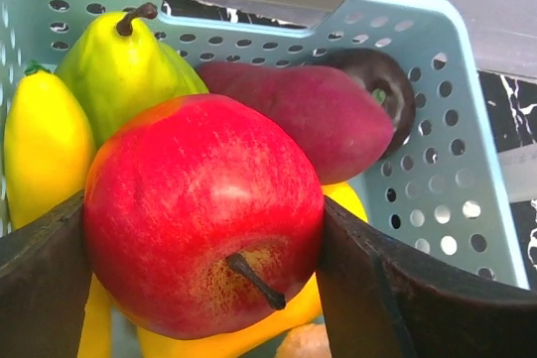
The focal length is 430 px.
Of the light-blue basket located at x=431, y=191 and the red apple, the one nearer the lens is the red apple.
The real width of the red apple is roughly 65 mm.
